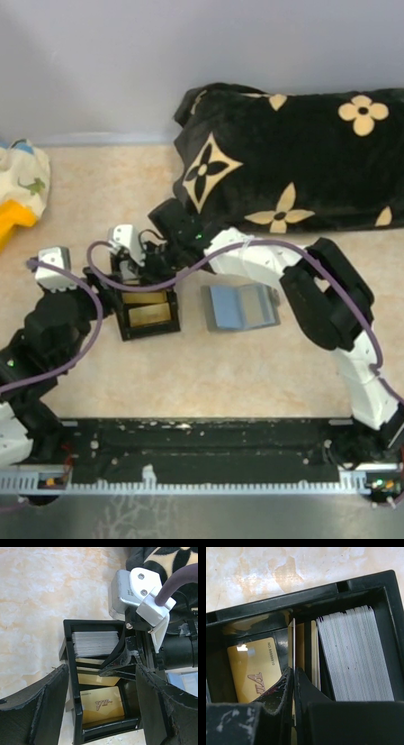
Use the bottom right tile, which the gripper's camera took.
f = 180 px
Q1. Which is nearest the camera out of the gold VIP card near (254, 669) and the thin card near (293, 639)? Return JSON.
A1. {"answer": "thin card"}

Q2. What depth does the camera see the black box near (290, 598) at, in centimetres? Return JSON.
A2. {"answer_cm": 11.9}

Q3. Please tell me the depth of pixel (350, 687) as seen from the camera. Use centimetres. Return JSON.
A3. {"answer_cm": 13.6}

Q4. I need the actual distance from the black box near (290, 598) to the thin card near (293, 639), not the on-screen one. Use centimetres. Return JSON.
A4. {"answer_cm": 4.4}

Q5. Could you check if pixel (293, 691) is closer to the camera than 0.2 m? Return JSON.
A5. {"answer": true}

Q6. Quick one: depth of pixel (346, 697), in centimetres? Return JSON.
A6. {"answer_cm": 13.7}

